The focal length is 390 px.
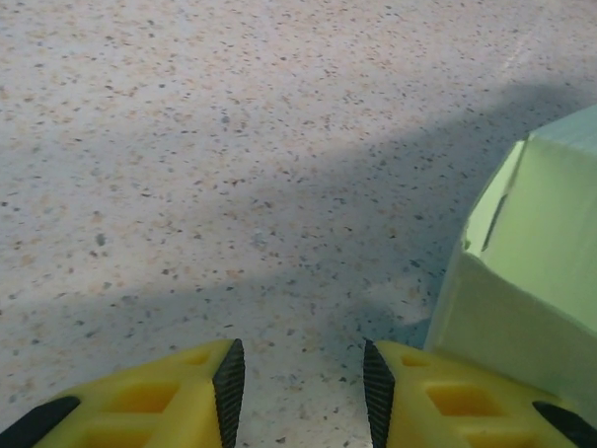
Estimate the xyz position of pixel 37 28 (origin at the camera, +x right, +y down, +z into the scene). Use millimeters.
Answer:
(-140, -105, 202)

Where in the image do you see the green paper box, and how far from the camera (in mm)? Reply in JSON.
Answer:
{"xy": [536, 268], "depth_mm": 94}

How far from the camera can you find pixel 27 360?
129mm

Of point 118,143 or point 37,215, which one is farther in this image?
point 118,143

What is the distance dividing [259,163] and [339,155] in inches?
1.71

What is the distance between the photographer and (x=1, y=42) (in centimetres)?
19.3

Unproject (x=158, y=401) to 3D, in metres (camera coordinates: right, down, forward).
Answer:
(-0.026, 0.033, 0.072)

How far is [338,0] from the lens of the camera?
0.273 m

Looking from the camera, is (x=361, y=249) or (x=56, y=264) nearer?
(x=56, y=264)

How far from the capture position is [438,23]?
0.285 m

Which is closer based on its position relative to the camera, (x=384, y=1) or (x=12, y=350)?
(x=12, y=350)

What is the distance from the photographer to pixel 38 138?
17.1 centimetres

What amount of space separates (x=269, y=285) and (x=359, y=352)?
4.5cm

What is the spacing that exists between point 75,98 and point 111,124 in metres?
0.025

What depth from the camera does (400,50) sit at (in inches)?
10.14

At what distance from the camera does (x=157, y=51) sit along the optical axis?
21.2cm

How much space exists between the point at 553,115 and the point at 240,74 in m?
0.210

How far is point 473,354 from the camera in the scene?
0.283ft
